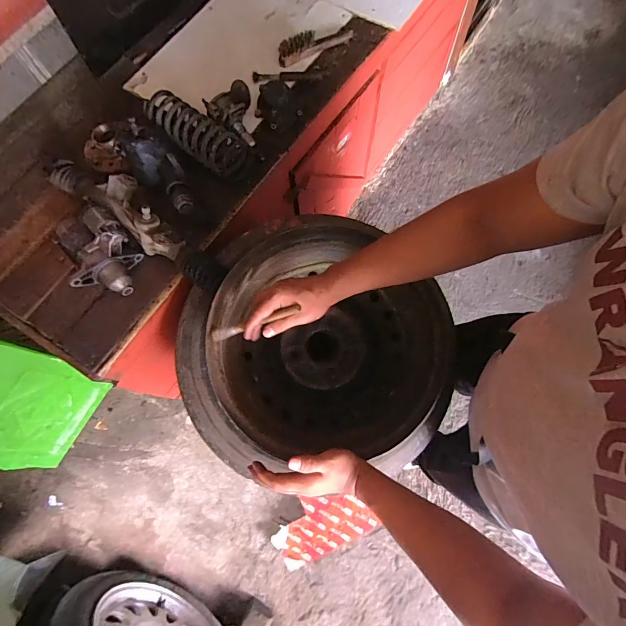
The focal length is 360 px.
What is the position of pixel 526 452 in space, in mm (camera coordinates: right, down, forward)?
(198, 130, 334)

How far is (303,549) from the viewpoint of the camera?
1254mm

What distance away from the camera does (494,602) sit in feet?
1.12

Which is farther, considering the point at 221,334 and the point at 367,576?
the point at 367,576

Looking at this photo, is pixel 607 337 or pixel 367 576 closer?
pixel 607 337

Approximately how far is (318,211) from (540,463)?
0.98 meters

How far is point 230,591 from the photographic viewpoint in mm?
1231

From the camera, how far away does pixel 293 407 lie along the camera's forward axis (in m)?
0.66

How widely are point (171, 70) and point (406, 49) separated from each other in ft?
2.40

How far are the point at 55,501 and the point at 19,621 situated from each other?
485 mm

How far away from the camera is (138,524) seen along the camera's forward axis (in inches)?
50.24

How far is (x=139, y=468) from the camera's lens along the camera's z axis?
1335 millimetres

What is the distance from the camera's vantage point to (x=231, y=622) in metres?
1.19

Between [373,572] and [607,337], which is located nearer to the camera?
[607,337]

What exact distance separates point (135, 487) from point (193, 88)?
1.33 meters

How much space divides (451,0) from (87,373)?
4.868ft

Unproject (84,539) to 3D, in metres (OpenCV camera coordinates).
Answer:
(-0.791, 0.784, 1.243)

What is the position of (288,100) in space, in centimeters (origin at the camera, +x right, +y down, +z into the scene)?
(-5.6, -48.5, 82.3)

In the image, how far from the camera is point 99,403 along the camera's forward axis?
1292 mm

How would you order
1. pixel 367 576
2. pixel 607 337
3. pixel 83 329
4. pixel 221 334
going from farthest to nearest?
1. pixel 367 576
2. pixel 83 329
3. pixel 221 334
4. pixel 607 337

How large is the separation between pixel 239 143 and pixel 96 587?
1278mm

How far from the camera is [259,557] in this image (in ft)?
4.17

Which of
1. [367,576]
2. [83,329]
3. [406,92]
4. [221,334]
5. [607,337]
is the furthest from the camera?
[406,92]
